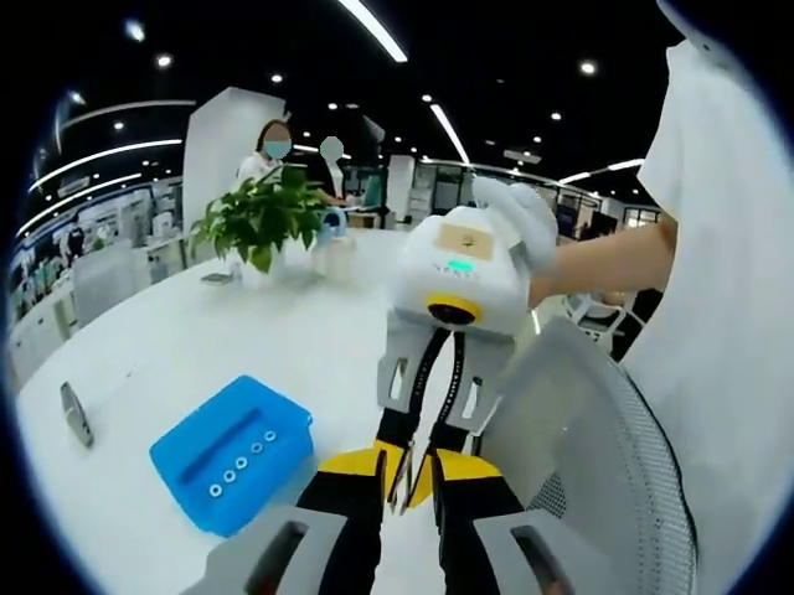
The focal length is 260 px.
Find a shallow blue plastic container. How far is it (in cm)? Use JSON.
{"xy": [236, 451], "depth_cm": 22.4}
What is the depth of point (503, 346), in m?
0.154
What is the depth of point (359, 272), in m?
0.819
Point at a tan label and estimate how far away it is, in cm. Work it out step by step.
Position in the image: (464, 241)
Edge pixels: (438, 234), (493, 248)
Apparent size = sqrt((493 - 438)^2 + (248 - 234)^2) = 57 px
Physical size: about 2.4 cm
Distance from the camera = focal length * physical size / apparent size = 260 * 2.4 / 57 = 10.9 cm
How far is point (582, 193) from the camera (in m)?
3.991
